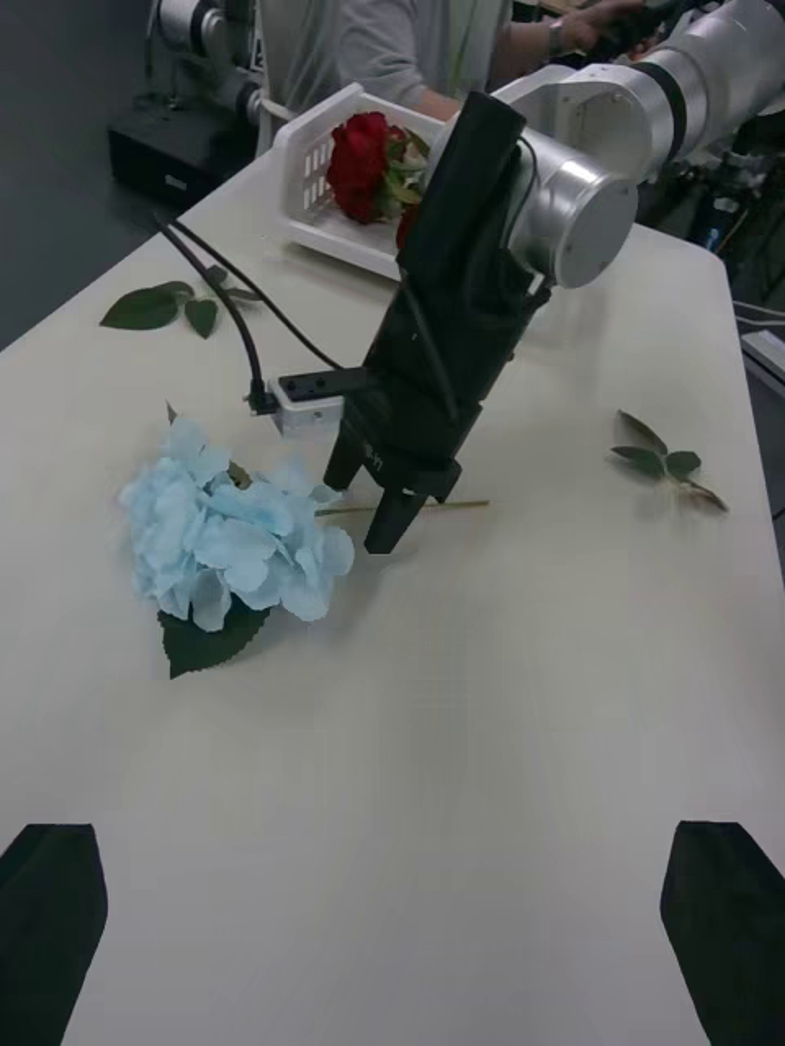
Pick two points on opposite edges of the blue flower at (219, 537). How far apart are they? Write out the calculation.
Physical size ≈ 16.1 cm
Opposite edges: (123, 492), (332, 591)
Size in pixels = √((332 - 123)² + (591 - 492)²) = 231 px
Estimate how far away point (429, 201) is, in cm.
35.2
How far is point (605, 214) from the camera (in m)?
0.348
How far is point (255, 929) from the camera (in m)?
0.328
